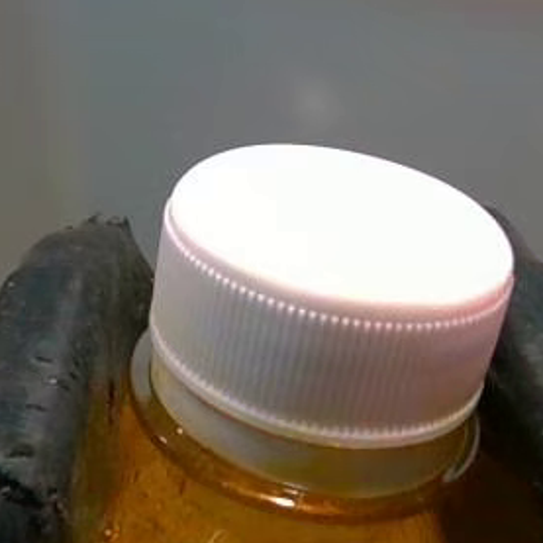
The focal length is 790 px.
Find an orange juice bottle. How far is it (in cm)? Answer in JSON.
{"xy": [332, 289], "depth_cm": 5.8}
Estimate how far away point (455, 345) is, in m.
0.060
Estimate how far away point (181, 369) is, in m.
0.066
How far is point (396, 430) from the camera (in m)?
0.062
